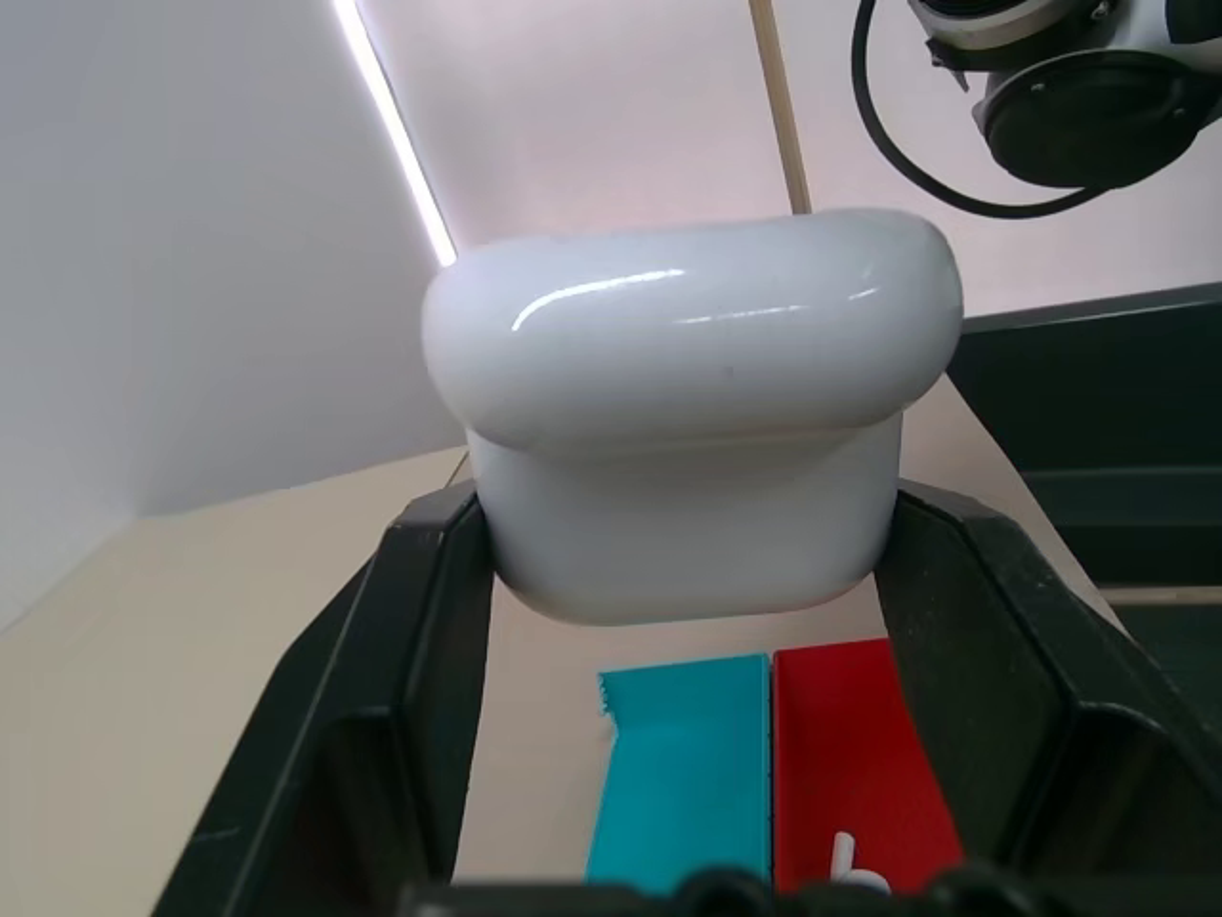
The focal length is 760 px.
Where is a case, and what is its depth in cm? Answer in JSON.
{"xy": [688, 419], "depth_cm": 7.2}
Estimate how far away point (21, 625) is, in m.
0.650
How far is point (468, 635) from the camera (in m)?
0.082
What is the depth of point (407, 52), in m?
0.986
